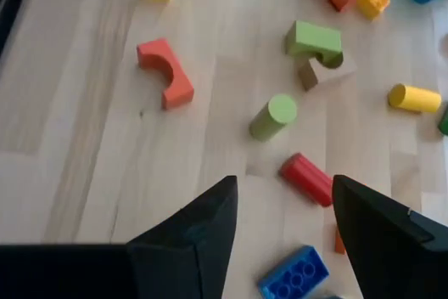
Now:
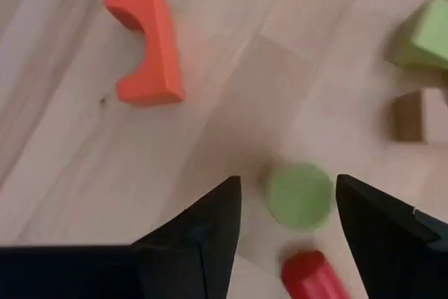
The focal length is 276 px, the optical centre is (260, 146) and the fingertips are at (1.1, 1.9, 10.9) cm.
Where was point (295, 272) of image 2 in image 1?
[288, 165]
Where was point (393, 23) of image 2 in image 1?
[282, 35]
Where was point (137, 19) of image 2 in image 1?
[164, 58]
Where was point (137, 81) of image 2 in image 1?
[175, 89]
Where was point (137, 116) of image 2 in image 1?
[166, 117]
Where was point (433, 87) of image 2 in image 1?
[312, 57]
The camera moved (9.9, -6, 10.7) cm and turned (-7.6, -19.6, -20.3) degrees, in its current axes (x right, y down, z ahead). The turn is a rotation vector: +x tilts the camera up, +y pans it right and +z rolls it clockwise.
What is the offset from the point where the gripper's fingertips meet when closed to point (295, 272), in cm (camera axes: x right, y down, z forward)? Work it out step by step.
Match in image 1: (288, 165)
Lens distortion: small
Without the rotation = (288, 165) rotated by (7.6, 19.6, 20.3) degrees = (386, 156)
Disparity in y = 156 - 272 = -116 px
Pixels from centre = 156 - 146 = 10 px
Depth = (focal length × move down - pixels from centre × move ahead) / disparity = (276 × (-6) - 10 × 10.7) / (-116) = (-1656 - 107) / (-116) = -1763 / (-116) = 15.2 cm
Right of the camera = (x - centre x) × depth / focal length = (295 - 260) × 15.2 / 276 = 1.9 cm
Down from the camera = (y - centre y) × depth / focal length = (272 - 146) × 15.2 / 276 = 6.9 cm
Offset = (right, down, depth) - fingertips = (1.9, 6.9, 15.2) - (1.1, 1.9, 10.9) = (0.8, 5.0, 4.3) cm
Between the fingers? no
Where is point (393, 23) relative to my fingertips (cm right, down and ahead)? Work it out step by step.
Match in image 1: (282, 35)
Lens distortion: small
Without the rotation = (282, 35) rotated by (7.6, 19.6, 20.3) degrees = (441, 10)
Disparity in x = 441 - 393 = 48 px
Pixels from centre = 441 - 260 = 181 px
Depth = (focal length × move right - pixels from centre × move ahead) / disparity = (276 × 9.9 - 181 × 10.7) / 48 = (2732.4 - 1936.7) / 48 = 795.7 / 48 = 16.6 cm
Right of the camera = (x - centre x) × depth / focal length = (393 - 260) × 16.6 / 276 = 8.0 cm
Down from the camera = (y - centre y) × depth / focal length = (23 - 146) × 16.6 / 276 = -7.4 cm
Offset = (right, down, depth) - fingertips = (8.0, -7.4, 16.6) - (1.1, 1.9, 10.9) = (6.9, -9.3, 5.7) cm
Between the fingers? no
